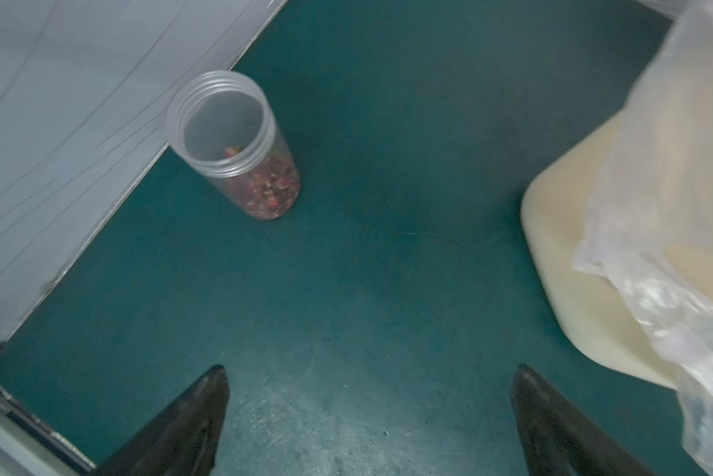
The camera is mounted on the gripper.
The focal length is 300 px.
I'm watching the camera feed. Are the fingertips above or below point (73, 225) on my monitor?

Below

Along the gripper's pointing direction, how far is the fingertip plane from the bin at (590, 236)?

7.8 centimetres

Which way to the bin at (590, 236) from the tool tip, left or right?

Right

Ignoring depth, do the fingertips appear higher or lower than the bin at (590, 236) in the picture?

Lower

